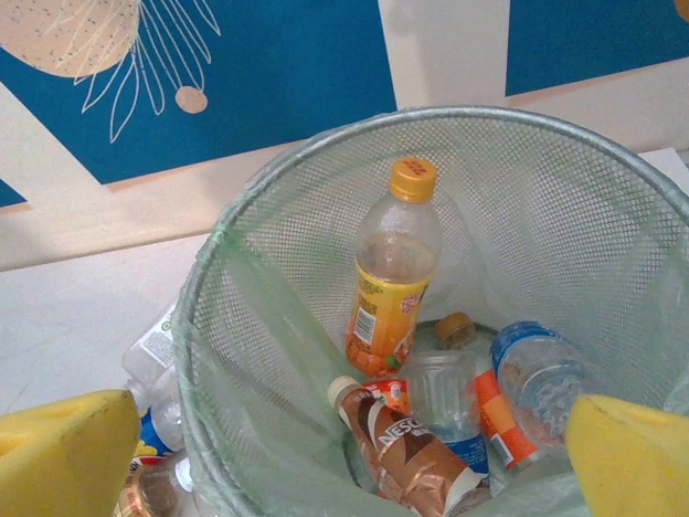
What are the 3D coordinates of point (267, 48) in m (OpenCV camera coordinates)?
(-0.079, -0.217, 0.446)

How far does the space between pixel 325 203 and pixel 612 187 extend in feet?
0.585

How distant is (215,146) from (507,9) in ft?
1.186

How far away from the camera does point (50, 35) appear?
1.416 feet

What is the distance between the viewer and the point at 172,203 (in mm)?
632

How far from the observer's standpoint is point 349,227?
0.332m

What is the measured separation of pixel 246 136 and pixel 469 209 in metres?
0.321

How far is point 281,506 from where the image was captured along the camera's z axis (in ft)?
0.568

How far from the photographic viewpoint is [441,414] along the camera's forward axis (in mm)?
362

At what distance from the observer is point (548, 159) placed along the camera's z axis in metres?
0.267

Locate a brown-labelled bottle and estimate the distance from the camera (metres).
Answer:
(403, 446), 0.311 metres

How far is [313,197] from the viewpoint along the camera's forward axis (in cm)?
30.4

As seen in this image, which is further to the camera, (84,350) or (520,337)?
(84,350)

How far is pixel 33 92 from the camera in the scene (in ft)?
1.578

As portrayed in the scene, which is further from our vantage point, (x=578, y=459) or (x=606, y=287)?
(x=606, y=287)

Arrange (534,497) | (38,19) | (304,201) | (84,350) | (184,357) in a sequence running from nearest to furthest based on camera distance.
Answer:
1. (534,497)
2. (184,357)
3. (304,201)
4. (38,19)
5. (84,350)

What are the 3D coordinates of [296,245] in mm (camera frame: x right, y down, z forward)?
(-35, -9, 319)

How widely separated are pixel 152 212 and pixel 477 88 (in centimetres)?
48.1

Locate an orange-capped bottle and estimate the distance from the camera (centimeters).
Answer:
(387, 281), 31.6 centimeters

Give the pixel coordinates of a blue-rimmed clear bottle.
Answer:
[536,375]
